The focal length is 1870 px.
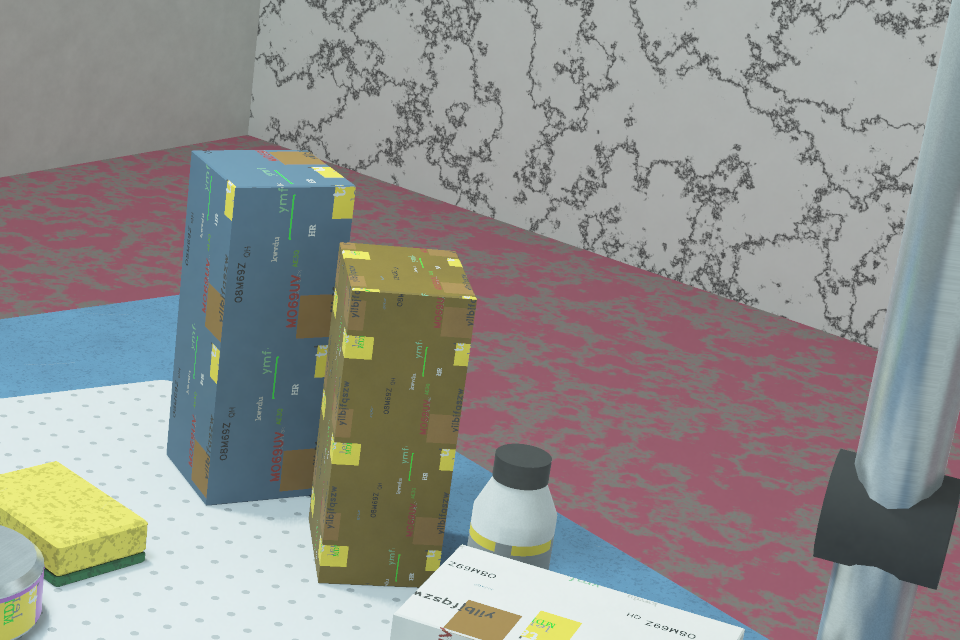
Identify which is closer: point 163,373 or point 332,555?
point 332,555

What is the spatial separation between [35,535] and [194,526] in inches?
4.33

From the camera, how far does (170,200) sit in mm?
4575

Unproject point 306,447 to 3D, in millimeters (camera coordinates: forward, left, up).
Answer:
(1124, 104, -77)

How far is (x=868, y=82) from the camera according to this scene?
4.113 meters

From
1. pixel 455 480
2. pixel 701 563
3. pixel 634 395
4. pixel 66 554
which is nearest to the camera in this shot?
pixel 66 554

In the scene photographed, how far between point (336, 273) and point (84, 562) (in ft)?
0.691

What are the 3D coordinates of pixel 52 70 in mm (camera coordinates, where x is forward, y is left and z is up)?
(4597, 1052, 614)

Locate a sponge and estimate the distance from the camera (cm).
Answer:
(71, 523), 100.7 cm

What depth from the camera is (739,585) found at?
3.023m

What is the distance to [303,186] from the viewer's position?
1.060 m

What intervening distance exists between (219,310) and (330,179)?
0.099 metres

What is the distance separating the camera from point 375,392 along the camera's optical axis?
99.9cm

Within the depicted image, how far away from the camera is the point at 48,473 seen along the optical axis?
106.1 centimetres

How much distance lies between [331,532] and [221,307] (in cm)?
14.7

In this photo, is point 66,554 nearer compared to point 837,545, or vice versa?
point 837,545

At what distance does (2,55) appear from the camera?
14.620 feet

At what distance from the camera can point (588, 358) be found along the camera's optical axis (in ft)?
12.867
